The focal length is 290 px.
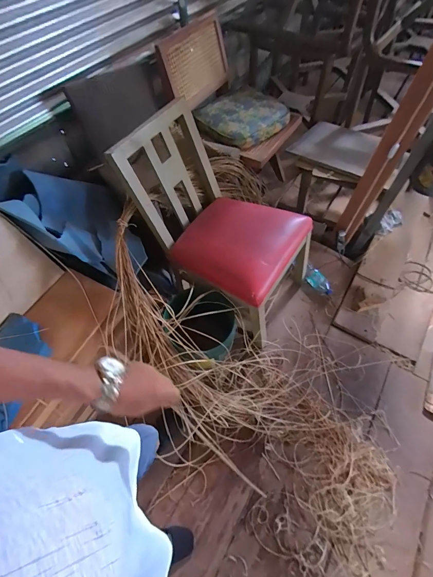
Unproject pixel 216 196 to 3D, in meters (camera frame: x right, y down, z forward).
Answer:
(-0.001, -0.441, 1.386)

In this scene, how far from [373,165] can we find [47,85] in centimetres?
140.5

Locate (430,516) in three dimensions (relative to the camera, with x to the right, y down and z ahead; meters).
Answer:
(0.754, 0.801, 1.022)

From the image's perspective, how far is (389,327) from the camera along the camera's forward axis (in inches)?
55.61

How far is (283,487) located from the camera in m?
1.10

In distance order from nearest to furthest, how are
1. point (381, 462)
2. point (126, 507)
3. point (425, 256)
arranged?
point (126, 507) → point (381, 462) → point (425, 256)

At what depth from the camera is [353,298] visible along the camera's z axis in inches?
56.58

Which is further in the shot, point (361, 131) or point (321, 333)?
point (361, 131)

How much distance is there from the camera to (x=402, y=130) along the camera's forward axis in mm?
1105

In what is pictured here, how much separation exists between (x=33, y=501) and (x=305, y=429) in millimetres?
1121

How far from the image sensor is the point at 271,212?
121.4 centimetres

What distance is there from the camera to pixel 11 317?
1133 millimetres

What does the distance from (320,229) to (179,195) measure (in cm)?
92.4

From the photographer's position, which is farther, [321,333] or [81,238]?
[321,333]

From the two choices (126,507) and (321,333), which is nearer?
(126,507)

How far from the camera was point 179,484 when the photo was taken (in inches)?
44.15

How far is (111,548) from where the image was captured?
0.30 meters

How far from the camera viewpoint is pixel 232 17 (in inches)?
69.35

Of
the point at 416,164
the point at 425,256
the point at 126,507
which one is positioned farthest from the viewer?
the point at 425,256

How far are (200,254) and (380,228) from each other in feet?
3.63

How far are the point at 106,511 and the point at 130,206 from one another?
101.5 cm

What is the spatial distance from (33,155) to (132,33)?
0.78 metres

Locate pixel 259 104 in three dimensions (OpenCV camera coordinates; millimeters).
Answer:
(225, -953, 1501)
